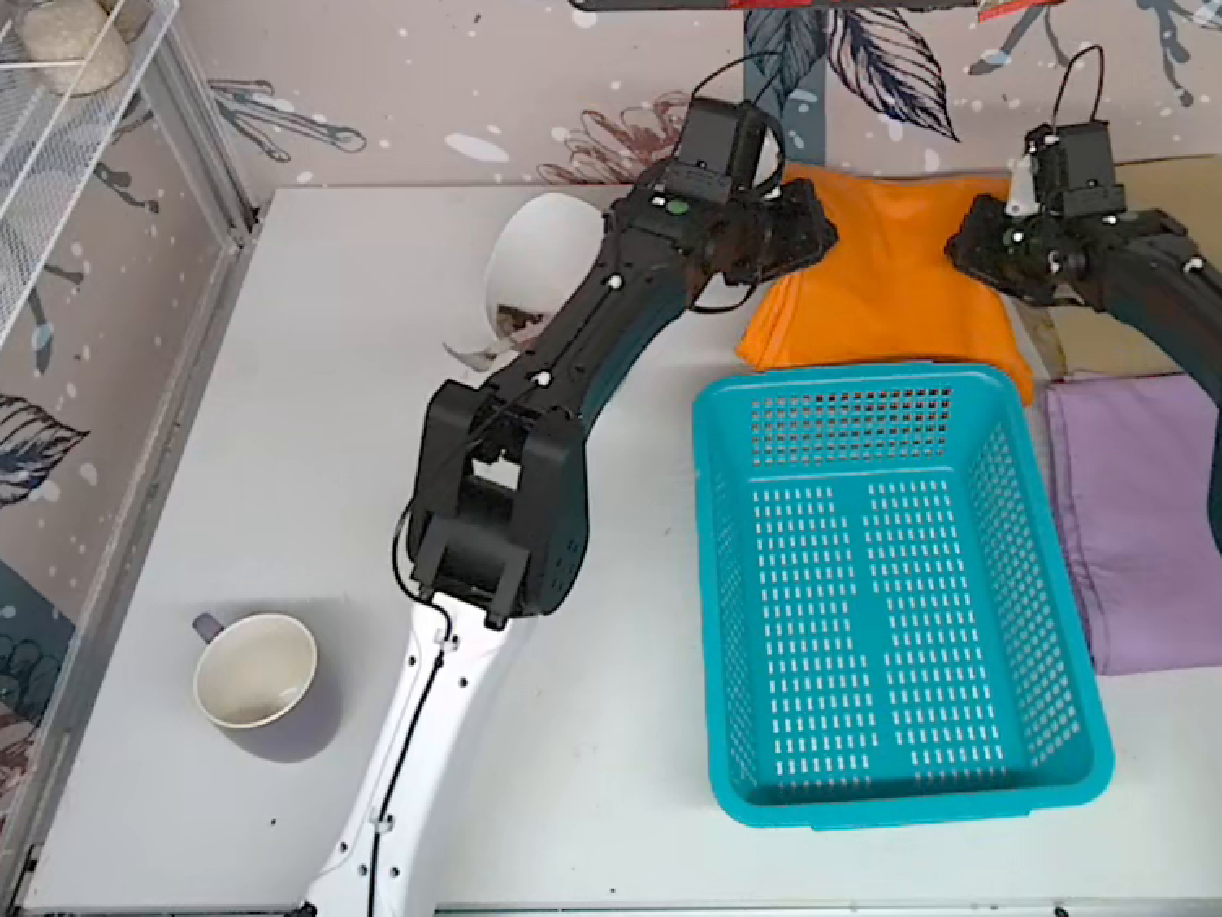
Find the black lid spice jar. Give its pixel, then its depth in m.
(72, 49), 0.844 m
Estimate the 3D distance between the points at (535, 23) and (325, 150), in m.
0.277
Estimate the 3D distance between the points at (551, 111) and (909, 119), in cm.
36.8
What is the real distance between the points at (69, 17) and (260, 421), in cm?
39.5
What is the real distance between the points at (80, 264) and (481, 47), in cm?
40.3
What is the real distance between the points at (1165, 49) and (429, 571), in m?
0.879
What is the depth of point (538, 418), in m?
0.677
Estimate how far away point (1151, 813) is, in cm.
85.8
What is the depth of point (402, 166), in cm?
124.7
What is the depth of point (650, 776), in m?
0.869
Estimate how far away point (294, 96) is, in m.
1.185
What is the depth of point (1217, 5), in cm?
114.0
